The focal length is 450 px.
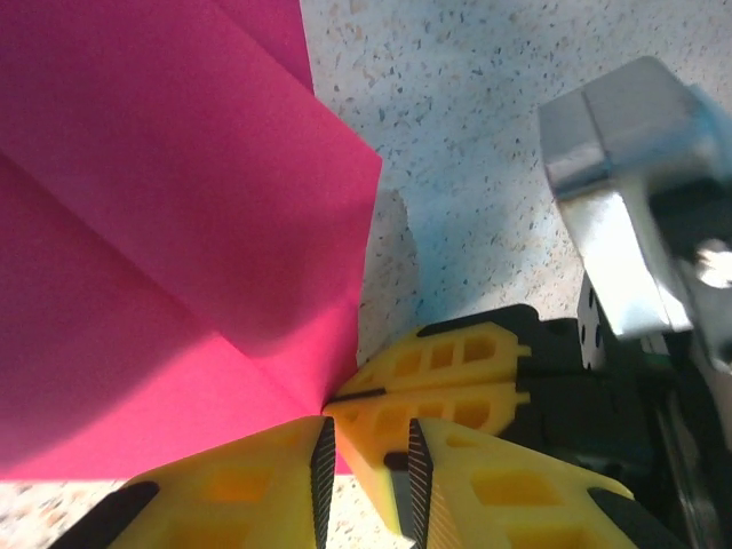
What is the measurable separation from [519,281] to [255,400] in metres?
0.14

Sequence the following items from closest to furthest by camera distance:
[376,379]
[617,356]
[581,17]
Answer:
[617,356]
[376,379]
[581,17]

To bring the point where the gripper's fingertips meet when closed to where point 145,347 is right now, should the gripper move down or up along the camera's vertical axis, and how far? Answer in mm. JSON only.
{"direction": "up", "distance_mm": 18}

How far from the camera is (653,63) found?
0.08 meters

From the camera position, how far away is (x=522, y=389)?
0.360 ft

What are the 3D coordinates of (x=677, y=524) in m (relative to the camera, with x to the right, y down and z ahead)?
(0.061, 0.049, 0.086)

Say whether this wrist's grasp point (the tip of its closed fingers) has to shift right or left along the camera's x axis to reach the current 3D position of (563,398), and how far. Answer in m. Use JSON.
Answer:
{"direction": "right", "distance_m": 0.045}

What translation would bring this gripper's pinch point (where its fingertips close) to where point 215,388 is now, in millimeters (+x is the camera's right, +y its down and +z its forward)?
(-39, -5, 19)

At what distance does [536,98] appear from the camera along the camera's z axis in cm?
16.6

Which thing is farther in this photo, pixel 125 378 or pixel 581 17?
pixel 581 17

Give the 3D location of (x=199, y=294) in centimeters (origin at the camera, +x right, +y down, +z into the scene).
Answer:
(-3.7, 0.5, 10.0)

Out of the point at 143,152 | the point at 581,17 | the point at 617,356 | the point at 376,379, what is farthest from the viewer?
the point at 581,17

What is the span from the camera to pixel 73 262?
0.267 feet

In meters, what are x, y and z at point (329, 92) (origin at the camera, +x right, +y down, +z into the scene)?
(-0.009, -0.044, 0.106)

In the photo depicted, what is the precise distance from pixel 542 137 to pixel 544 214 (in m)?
0.13

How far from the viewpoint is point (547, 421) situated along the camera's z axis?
100 mm

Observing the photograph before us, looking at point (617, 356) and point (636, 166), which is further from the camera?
point (617, 356)

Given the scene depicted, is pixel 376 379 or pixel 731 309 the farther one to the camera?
pixel 376 379

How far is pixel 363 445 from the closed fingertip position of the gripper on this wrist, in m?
0.03

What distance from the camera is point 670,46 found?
0.23 metres

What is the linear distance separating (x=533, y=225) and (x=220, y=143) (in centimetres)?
15.0

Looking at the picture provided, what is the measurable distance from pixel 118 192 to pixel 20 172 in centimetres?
1.5

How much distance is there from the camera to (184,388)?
0.347 feet

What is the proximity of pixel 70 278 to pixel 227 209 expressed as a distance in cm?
3.3

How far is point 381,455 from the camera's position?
11.5cm

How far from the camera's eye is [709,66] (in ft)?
0.94

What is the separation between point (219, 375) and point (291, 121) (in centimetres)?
6.4
